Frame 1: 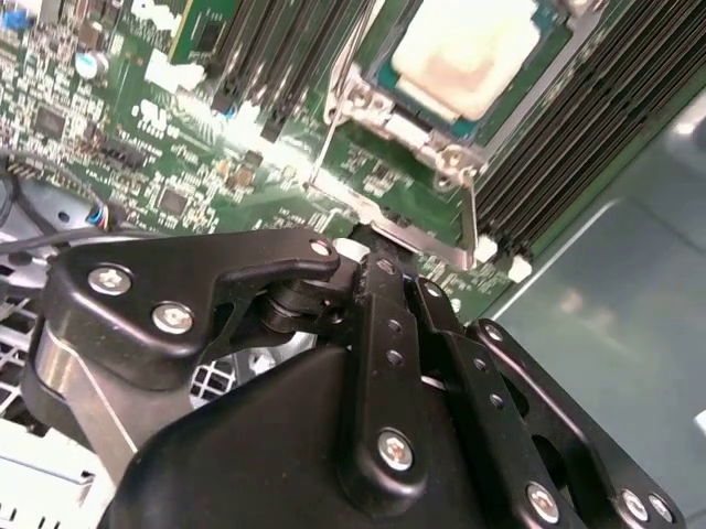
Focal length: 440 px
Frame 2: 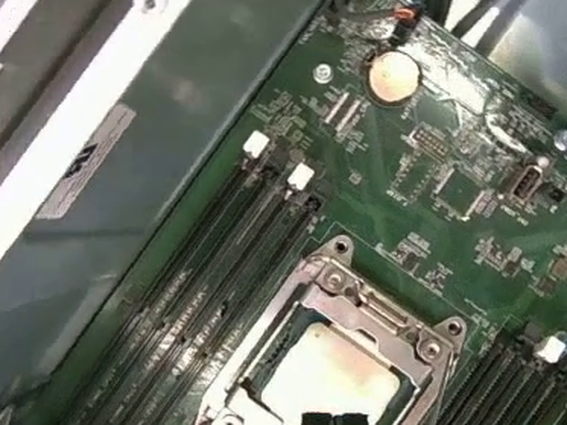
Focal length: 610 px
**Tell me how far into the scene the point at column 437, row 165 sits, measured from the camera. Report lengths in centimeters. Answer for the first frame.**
18.6 centimetres

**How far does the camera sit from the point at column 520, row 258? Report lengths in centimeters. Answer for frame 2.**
23.9 centimetres

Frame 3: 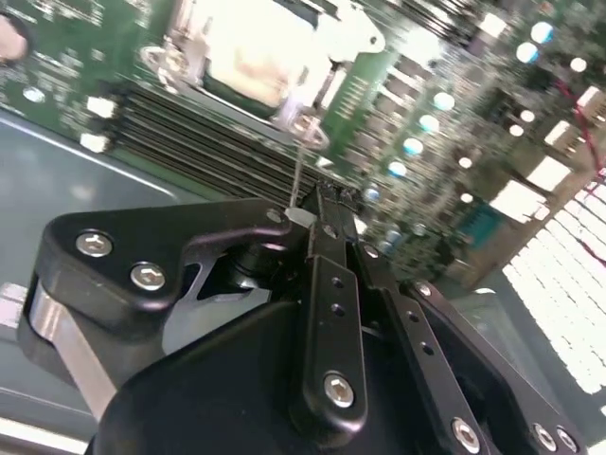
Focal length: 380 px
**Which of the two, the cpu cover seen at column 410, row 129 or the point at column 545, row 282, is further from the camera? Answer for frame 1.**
the point at column 545, row 282

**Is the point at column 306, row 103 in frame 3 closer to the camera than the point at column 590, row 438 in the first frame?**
nope

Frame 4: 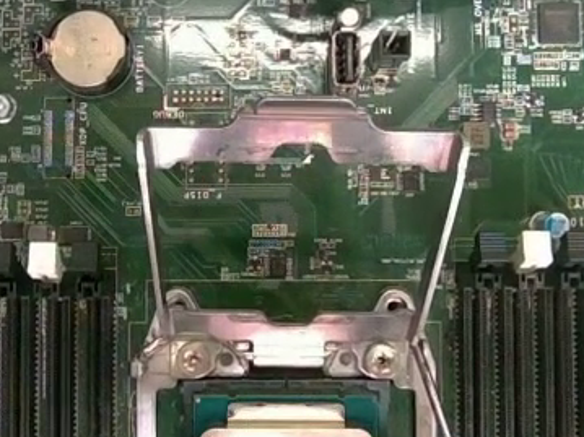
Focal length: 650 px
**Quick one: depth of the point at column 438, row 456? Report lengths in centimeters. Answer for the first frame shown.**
7.3 centimetres

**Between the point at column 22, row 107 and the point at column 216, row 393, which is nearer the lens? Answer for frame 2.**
the point at column 22, row 107

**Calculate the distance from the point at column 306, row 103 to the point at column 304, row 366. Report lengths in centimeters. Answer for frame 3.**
15.3 centimetres

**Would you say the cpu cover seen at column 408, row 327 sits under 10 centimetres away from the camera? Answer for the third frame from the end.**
nope

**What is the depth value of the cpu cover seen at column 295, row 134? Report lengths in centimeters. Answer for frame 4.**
16.6 centimetres

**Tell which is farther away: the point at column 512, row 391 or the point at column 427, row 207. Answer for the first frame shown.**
the point at column 427, row 207

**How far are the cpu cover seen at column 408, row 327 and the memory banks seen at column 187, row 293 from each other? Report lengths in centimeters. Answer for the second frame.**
8.7 centimetres

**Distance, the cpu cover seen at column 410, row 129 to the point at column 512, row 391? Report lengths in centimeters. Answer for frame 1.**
11.2 centimetres

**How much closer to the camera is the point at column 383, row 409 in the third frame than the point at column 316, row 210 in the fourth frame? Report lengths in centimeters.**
9.7 centimetres

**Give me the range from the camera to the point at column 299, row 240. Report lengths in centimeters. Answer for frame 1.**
11.4 centimetres

